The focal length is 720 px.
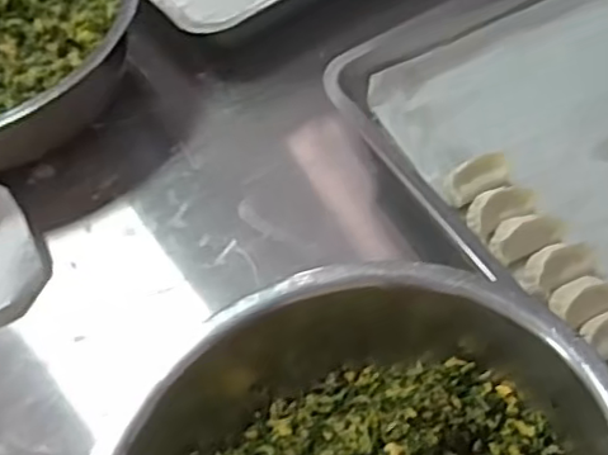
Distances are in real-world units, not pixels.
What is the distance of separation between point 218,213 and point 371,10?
279mm

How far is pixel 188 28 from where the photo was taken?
686 millimetres

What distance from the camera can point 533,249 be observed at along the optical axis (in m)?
0.497

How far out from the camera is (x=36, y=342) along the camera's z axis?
0.561 metres

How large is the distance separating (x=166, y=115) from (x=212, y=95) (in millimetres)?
43

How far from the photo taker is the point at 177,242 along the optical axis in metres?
0.598

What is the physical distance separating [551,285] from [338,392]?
164mm

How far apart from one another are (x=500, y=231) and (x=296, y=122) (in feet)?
0.706

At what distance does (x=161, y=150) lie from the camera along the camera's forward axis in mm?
667

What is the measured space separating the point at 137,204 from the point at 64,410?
179 millimetres

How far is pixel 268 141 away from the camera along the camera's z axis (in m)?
0.640

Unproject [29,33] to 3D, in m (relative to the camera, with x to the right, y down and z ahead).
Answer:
(-0.196, -0.142, 0.645)

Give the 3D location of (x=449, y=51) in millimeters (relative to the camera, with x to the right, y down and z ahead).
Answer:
(135, -155, 655)

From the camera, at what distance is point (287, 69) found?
2.332 feet

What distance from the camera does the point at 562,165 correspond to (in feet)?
1.865

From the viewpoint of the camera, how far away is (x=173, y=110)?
697 mm

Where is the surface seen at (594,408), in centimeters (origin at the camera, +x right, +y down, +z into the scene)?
(15.4, 9.6, 35.4)

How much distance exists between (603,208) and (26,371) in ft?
1.405
